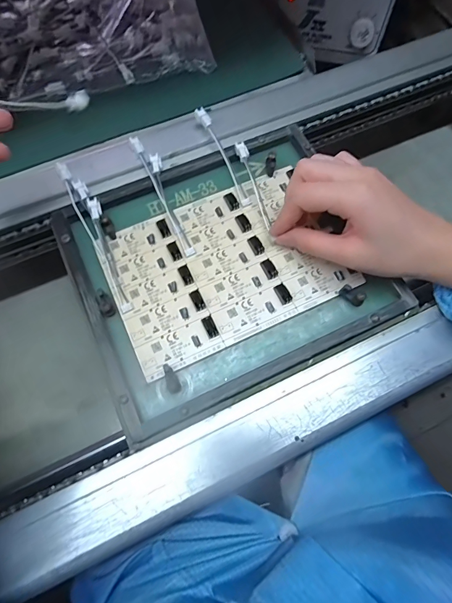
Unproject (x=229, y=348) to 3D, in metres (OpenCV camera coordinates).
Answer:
(0.003, 0.036, 0.279)

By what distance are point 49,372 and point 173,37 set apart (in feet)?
1.231

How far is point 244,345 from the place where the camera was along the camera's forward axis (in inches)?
11.03

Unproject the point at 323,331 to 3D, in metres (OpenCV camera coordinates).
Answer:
(0.078, 0.024, 0.286)

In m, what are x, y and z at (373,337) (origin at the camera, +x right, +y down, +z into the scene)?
(0.115, 0.028, 0.282)

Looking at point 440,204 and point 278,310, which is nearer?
point 278,310

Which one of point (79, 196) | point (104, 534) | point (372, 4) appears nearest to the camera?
point (104, 534)

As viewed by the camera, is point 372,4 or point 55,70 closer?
point 55,70

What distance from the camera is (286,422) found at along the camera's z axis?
254mm

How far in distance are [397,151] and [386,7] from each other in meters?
0.158

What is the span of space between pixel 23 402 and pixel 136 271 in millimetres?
198

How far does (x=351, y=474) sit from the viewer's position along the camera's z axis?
1.392 ft

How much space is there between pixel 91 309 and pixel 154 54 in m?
0.275

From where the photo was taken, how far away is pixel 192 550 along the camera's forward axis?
41.1 centimetres

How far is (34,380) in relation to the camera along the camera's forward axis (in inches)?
14.72

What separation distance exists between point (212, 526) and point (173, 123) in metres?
0.443

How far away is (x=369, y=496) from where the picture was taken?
41.2 cm

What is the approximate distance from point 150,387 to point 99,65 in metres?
0.324

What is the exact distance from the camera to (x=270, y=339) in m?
0.282

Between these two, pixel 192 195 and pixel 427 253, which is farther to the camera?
pixel 192 195

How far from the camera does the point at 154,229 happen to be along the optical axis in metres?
0.307

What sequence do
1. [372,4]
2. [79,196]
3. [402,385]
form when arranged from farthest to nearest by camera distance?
[372,4], [79,196], [402,385]

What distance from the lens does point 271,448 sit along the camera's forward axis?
247 millimetres
